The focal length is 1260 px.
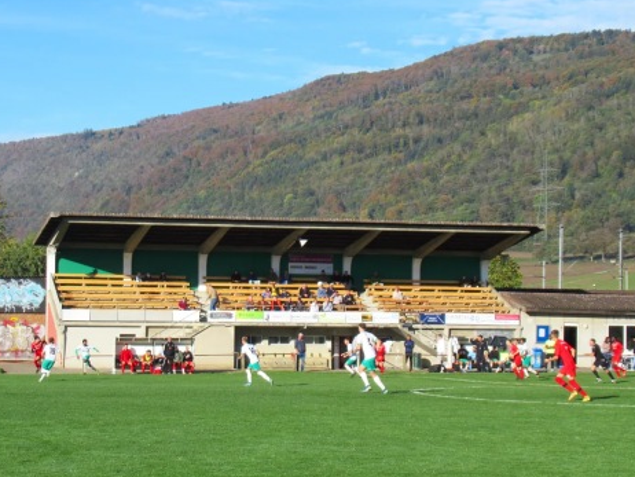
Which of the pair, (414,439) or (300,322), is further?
(300,322)

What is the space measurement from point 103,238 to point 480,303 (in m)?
18.9

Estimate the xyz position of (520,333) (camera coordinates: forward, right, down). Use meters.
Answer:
(60.86, 9.76, 4.57)

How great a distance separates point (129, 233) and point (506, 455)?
44900mm

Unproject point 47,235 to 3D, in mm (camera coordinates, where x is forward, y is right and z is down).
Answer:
(63227, -13536, -137)

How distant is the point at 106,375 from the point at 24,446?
29.3 m

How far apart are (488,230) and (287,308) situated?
1205cm

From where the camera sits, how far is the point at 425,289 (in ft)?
213

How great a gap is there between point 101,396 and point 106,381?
10.8m

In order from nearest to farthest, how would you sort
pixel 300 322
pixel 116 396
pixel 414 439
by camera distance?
pixel 414 439
pixel 116 396
pixel 300 322

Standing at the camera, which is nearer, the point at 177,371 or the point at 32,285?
the point at 177,371

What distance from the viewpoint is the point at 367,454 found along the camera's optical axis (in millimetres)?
18006

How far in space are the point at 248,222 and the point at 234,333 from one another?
19.2 feet

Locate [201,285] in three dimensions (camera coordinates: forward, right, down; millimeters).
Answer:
(61985, -5703, 2295)

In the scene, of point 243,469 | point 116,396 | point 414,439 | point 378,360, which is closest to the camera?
point 243,469

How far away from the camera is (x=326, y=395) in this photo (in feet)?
107

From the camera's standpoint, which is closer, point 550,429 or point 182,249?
point 550,429

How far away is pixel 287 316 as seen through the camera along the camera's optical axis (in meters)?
58.2

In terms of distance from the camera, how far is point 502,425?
22990 millimetres

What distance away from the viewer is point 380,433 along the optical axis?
68.9 feet

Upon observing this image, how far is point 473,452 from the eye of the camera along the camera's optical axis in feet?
60.3

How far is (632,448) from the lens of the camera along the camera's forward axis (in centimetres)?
1906

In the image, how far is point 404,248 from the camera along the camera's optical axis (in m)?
66.8
